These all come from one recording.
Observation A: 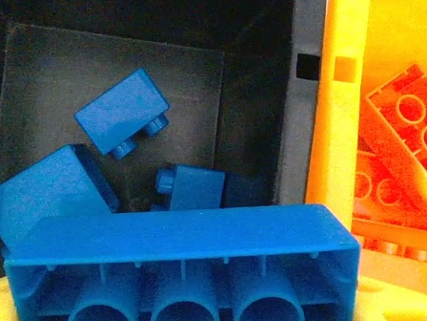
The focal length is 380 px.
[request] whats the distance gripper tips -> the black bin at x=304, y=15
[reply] 7.9 cm
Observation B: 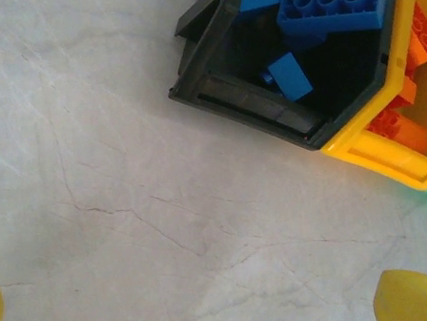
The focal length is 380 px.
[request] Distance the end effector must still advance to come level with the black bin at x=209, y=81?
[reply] 15.3 cm
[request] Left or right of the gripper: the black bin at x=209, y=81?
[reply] Right
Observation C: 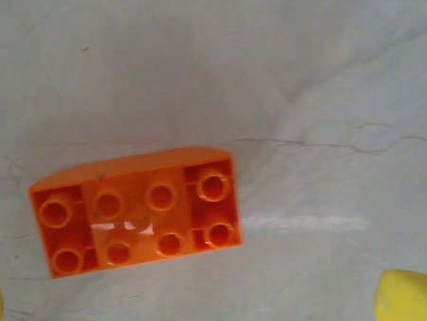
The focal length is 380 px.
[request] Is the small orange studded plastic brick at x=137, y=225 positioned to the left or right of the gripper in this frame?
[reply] Left
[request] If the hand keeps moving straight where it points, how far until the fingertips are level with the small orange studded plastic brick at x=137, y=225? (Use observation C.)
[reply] 2.8 cm
